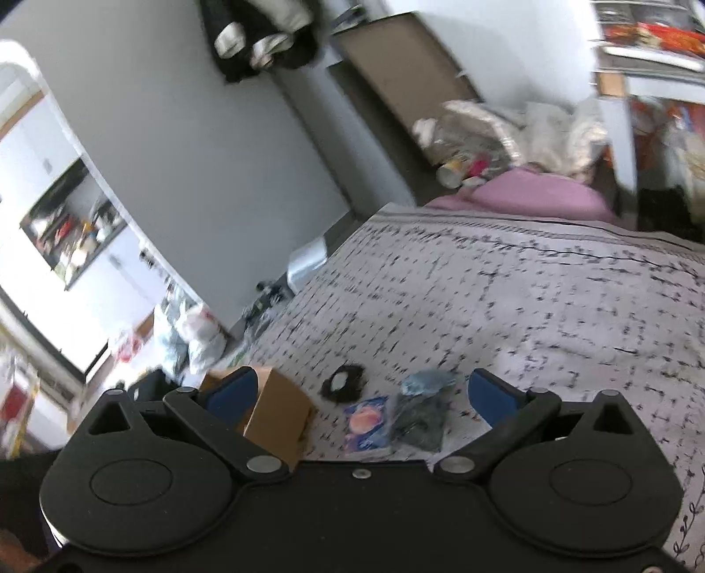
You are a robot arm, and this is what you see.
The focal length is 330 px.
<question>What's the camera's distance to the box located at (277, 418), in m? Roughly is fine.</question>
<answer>Looks like 0.35m.</answer>
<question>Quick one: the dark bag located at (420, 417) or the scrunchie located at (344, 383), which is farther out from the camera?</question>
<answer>The scrunchie lies farther out.</answer>
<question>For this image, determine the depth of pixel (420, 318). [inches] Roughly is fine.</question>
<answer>Approximately 18in.</answer>
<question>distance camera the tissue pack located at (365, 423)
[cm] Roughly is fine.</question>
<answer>35cm.</answer>
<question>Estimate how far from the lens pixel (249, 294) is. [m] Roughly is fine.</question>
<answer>Roughly 1.51m from the viewpoint.</answer>
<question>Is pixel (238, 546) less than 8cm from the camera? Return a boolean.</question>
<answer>True</answer>
